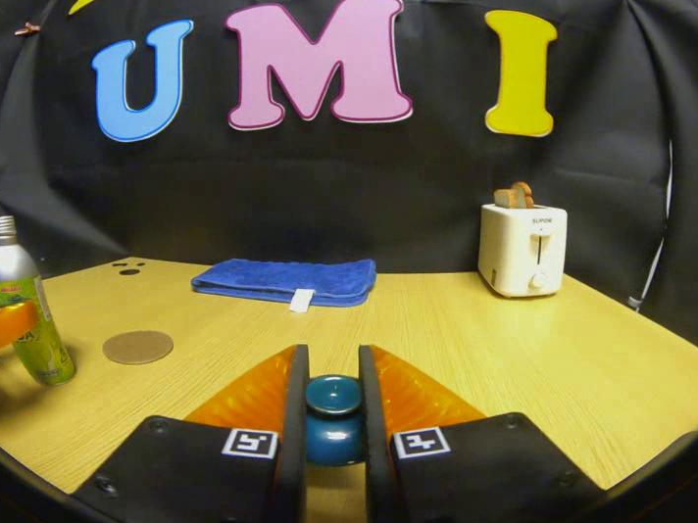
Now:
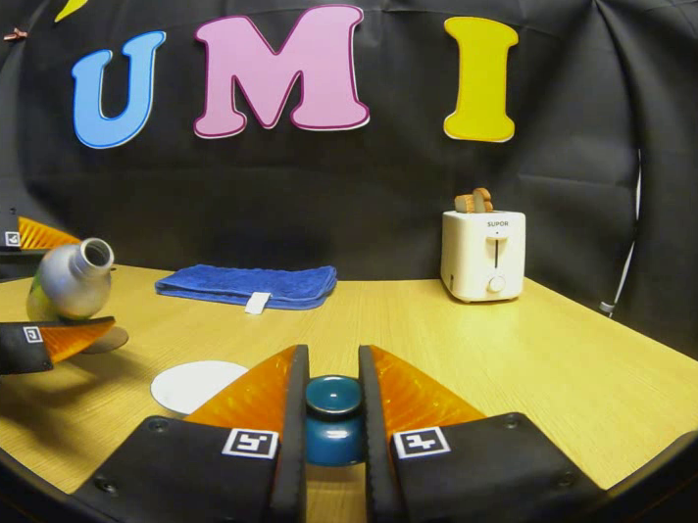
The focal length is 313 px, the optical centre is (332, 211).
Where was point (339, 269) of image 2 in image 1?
[378, 263]
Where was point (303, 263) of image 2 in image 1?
[342, 257]
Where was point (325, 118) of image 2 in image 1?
[367, 109]
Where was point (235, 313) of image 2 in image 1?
[279, 312]
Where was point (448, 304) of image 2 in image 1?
[489, 299]
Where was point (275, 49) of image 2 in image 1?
[313, 38]
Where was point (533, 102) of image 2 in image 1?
[571, 98]
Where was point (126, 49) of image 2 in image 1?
[151, 39]
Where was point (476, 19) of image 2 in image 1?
[516, 12]
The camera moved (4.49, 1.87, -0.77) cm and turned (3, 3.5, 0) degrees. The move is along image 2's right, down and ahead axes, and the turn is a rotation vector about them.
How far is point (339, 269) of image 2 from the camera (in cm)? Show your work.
In image 1: (378, 263)
Lens distortion: too large to triangulate
Depth ≈ 68.5 cm
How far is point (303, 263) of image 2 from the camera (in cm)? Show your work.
In image 1: (342, 257)
Lens distortion: too large to triangulate
Depth ≈ 68.9 cm
